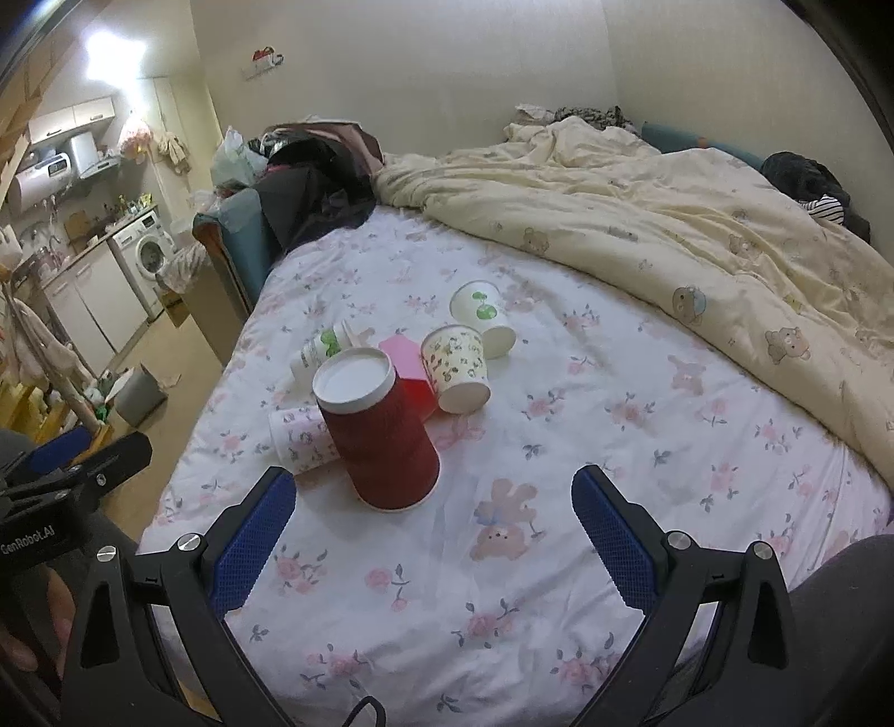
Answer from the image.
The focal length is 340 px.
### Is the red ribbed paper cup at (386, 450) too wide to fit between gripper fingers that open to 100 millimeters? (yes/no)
no

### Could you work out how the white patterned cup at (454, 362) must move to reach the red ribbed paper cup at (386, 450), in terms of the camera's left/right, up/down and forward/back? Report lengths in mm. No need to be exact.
54 millimeters to the left / 66 millimeters down / 86 millimeters back

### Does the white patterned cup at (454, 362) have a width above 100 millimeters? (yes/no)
no

